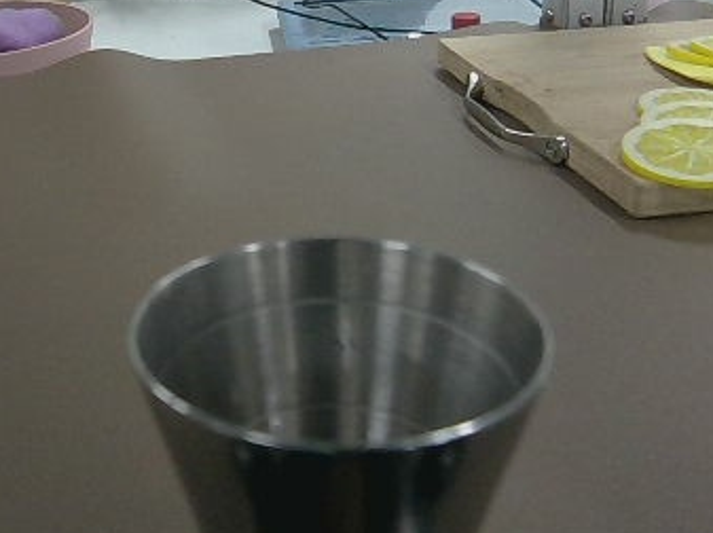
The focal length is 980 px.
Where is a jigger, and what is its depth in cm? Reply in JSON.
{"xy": [343, 386], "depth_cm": 17.2}
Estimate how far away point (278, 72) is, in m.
0.629
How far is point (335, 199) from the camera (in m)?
0.446
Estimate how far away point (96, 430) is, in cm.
29.5
